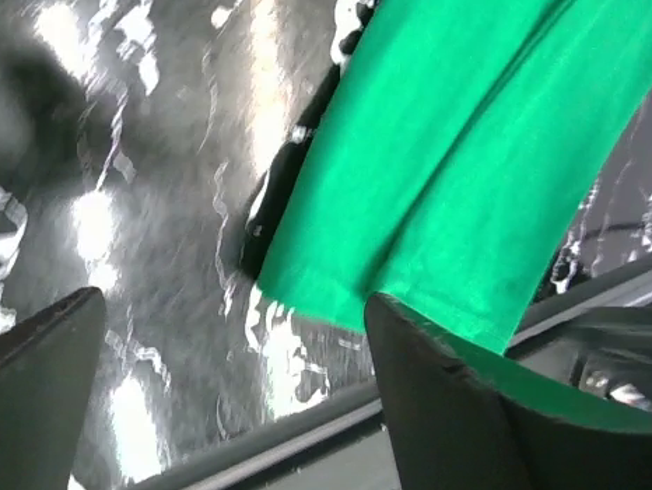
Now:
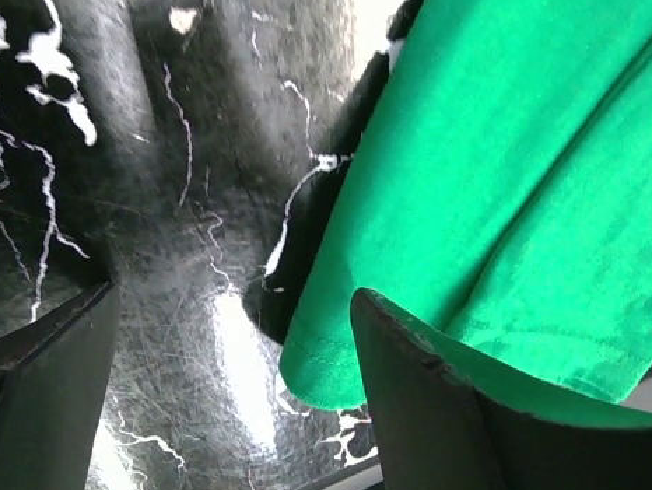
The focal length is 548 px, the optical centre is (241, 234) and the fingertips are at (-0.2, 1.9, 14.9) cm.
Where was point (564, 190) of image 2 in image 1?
[449, 180]
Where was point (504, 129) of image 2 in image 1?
[410, 129]
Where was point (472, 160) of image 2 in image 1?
[390, 148]
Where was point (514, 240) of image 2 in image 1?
[417, 214]
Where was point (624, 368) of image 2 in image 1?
[495, 337]
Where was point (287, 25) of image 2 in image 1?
[280, 34]
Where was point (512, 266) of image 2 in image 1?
[416, 235]
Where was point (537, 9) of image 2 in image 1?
[430, 49]
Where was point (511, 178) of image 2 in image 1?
[415, 166]
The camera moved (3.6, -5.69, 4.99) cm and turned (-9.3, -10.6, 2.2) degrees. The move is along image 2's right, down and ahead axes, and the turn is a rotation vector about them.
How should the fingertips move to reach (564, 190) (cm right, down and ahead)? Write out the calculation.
Match in image 1: (449, 180)
Lens distortion: small
With the camera's turn undone = (449, 180) rotated by (9.3, 10.6, -2.2) degrees = (581, 67)
Parallax in y = 67 - 190 = -123 px
Pixels from centre = 67 - 234 = -167 px
Depth = (focal length * move down - pixels from centre * move ahead) / parallax = (548 * (-5.69) - (-167) * 4.99) / (-123) = (-3118.12 - (-833.33)) / (-123) = -2284.79 / (-123) = 18.6 cm
Right of the camera = (x - centre x) * depth / focal length = (564 - 241) * 18.6 / 548 = 11.0 cm
Down from the camera = (y - centre y) * depth / focal length = (190 - 234) * 18.6 / 548 = -1.5 cm
Offset = (right, down, depth) - fingertips = (11.0, -1.5, 18.6) - (-0.2, 1.9, 14.9) = (11.2, -3.4, 3.7) cm
If I closed now, would that point be between the fingertips? no
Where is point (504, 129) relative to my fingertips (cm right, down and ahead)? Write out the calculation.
Match in image 1: (410, 129)
Lens distortion: small
With the camera's turn undone = (410, 129) rotated by (9.3, 10.6, -2.2) degrees = (535, 10)
Parallax in y = 10 - 129 = -119 px
Pixels from centre = 10 - 234 = -224 px
Depth = (focal length * move down - pixels from centre * move ahead) / parallax = (548 * (-5.69) - (-224) * 4.99) / (-119) = (-3118.12 - (-1117.76)) / (-119) = -2000.36 / (-119) = 16.8 cm
Right of the camera = (x - centre x) * depth / focal length = (504 - 241) * 16.8 / 548 = 8.1 cm
Down from the camera = (y - centre y) * depth / focal length = (129 - 234) * 16.8 / 548 = -3.2 cm
Offset = (right, down, depth) - fingertips = (8.1, -3.2, 16.8) - (-0.2, 1.9, 14.9) = (8.3, -5.1, 1.9) cm
If I closed now, would that point be between the fingertips? no
